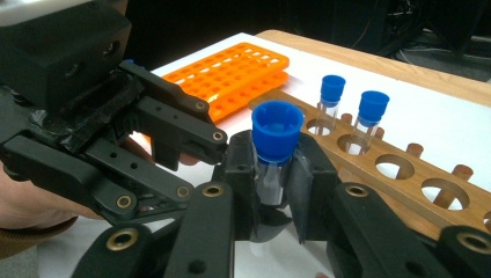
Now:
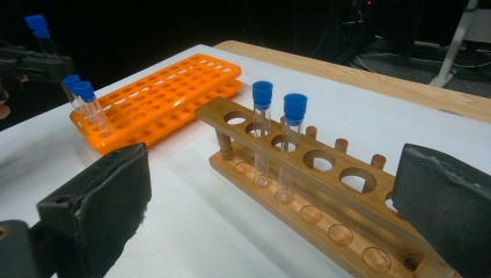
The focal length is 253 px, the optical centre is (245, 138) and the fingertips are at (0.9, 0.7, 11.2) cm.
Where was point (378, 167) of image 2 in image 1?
[464, 179]
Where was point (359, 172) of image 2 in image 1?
[443, 184]
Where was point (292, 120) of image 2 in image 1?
[369, 121]
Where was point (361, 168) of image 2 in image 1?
[447, 180]
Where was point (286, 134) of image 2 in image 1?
[356, 135]
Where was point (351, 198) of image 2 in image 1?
[439, 214]
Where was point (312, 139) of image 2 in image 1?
[383, 142]
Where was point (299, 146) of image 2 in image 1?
[369, 149]
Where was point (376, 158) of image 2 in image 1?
[460, 169]
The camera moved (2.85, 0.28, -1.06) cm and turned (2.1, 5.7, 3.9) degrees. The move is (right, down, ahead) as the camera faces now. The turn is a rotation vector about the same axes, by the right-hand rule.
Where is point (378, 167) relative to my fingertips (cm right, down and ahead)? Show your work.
In image 1: (464, 179)
Lens distortion: small
With the camera's turn undone = (464, 179) rotated by (-2.1, -5.7, -3.9) degrees = (427, 172)
Disparity in x = 427 - 378 = 49 px
Pixels from centre = 427 - 245 = 182 px
Depth = (focal length * move right - pixels from centre * move ahead) / disparity = (253 * 2.85 - 182 * (-1.06)) / 49 = (721.05 - (-192.92)) / 49 = 913.97 / 49 = 18.7 cm
Right of the camera = (x - centre x) * depth / focal length = (378 - 245) * 18.7 / 253 = 9.8 cm
Down from the camera = (y - centre y) * depth / focal length = (167 - 138) * 18.7 / 253 = 2.1 cm
Offset = (right, down, depth) - fingertips = (9.8, 2.1, 18.7) - (0.9, 0.7, 11.2) = (8.9, 1.4, 7.5) cm
Would closing now pinch that exact spot? no
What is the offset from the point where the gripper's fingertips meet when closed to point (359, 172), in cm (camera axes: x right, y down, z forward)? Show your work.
In image 1: (443, 184)
Lens distortion: small
With the camera's turn undone = (443, 184) rotated by (-2.1, -5.7, -3.9) degrees = (409, 178)
Disparity in x = 409 - 359 = 50 px
Pixels from centre = 409 - 245 = 164 px
Depth = (focal length * move right - pixels from centre * move ahead) / disparity = (253 * 2.85 - 164 * (-1.06)) / 50 = (721.05 - (-173.84)) / 50 = 894.89 / 50 = 17.9 cm
Right of the camera = (x - centre x) * depth / focal length = (359 - 245) * 17.9 / 253 = 8.1 cm
Down from the camera = (y - centre y) * depth / focal length = (172 - 138) * 17.9 / 253 = 2.4 cm
Offset = (right, down, depth) - fingertips = (8.1, 2.4, 17.9) - (0.9, 0.7, 11.2) = (7.2, 1.7, 6.7) cm
Would closing now pinch that exact spot? no
